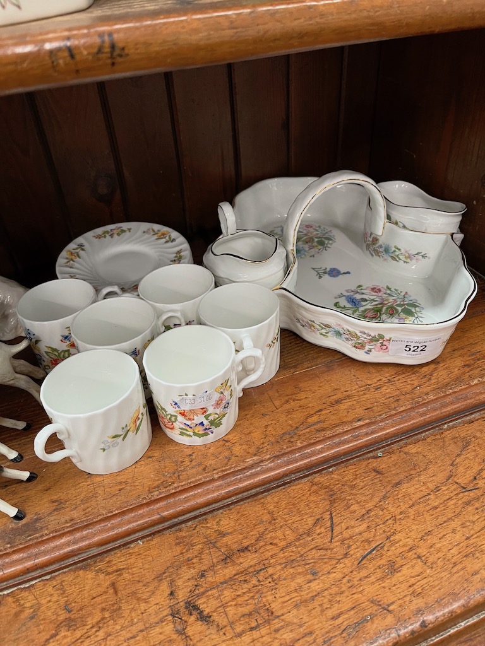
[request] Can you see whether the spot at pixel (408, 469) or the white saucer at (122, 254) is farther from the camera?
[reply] Of the spot at pixel (408, 469) and the white saucer at (122, 254), the more remote from the camera is the white saucer at (122, 254).
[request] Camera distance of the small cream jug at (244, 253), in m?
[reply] From the lens, the small cream jug at (244, 253) is about 0.675 m away.
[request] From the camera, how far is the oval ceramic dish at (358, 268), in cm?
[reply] From the lens, the oval ceramic dish at (358, 268) is about 72.4 cm away.
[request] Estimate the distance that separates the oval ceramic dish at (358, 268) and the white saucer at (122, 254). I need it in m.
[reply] The Euclidean distance from the oval ceramic dish at (358, 268) to the white saucer at (122, 254) measures 0.219 m.
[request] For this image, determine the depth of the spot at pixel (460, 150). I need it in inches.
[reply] The spot at pixel (460, 150) has a depth from the camera of 27.1 in.
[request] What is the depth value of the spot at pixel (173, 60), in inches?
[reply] The spot at pixel (173, 60) has a depth from the camera of 18.2 in.
